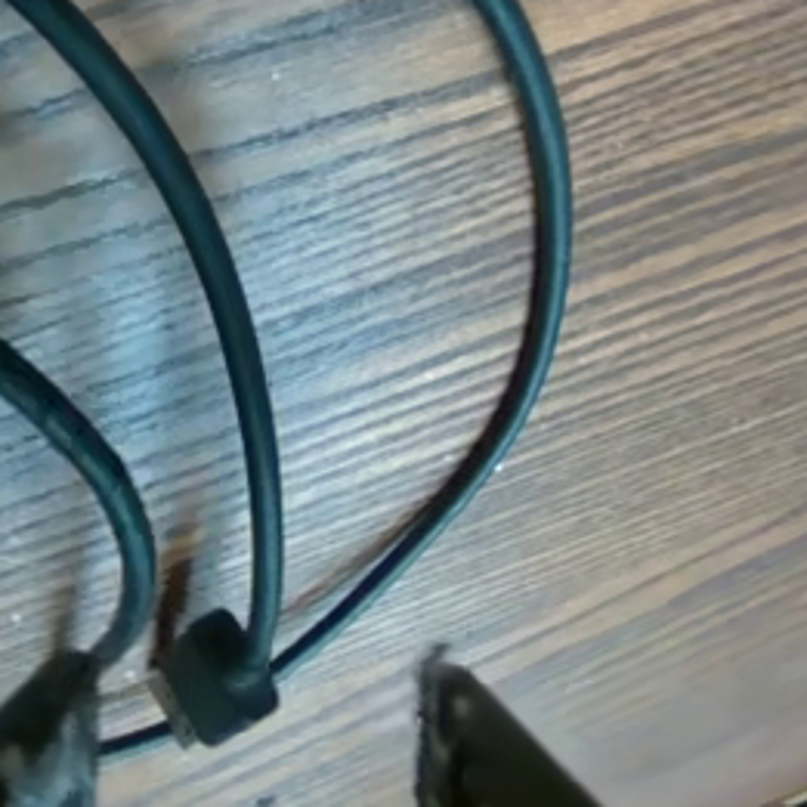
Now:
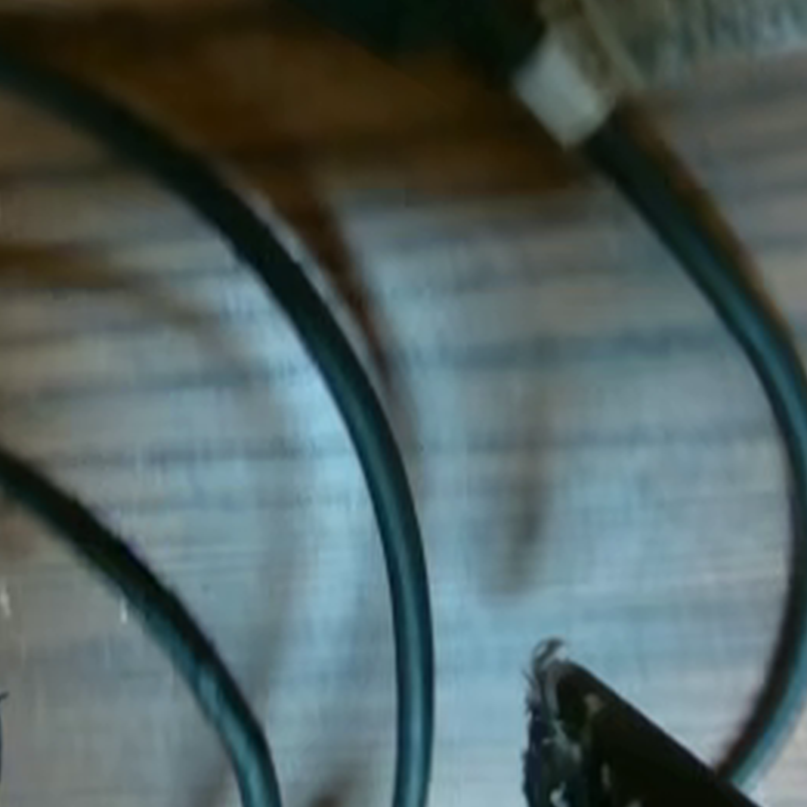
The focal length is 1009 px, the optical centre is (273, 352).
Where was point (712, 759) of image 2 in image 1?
[495, 391]
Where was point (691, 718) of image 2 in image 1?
[473, 360]
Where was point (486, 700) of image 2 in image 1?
[301, 398]
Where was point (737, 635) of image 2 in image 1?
[498, 272]
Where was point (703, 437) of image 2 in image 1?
[444, 90]
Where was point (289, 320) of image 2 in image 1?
[44, 45]
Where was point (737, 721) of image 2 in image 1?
[509, 352]
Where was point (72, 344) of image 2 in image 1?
out of view
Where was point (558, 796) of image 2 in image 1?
on the gripper
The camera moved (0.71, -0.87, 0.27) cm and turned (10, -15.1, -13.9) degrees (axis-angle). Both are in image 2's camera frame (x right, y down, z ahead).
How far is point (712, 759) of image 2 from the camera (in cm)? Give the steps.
Same point in image 1: (495, 391)
Lens distortion: small
With the camera's turn undone = (495, 391) rotated by (-10, 15.1, 13.9) degrees = (766, 678)
Shift in y = 678 - 759 = -81 px
Pixels from centre = 678 - 352 = 326 px
Depth = (focal length * move down - pixels from centre * move ahead) / shift = (1009 * (-0.87) - 326 * 0.27) / (-81) = (-877.83 - 88.02) / (-81) = -965.85 / (-81) = 11.9 cm
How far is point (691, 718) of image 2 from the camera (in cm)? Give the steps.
Same point in image 1: (473, 360)
Lens distortion: small
With the camera's turn undone = (473, 360) rotated by (-10, 15.1, 13.9) degrees = (746, 636)
Shift in y = 636 - 718 = -82 px
Pixels from centre = 636 - 352 = 284 px
Depth = (focal length * move down - pixels from centre * move ahead) / shift = (1009 * (-0.87) - 284 * 0.27) / (-82) = (-877.83 - 76.68) / (-82) = -954.51 / (-82) = 11.6 cm
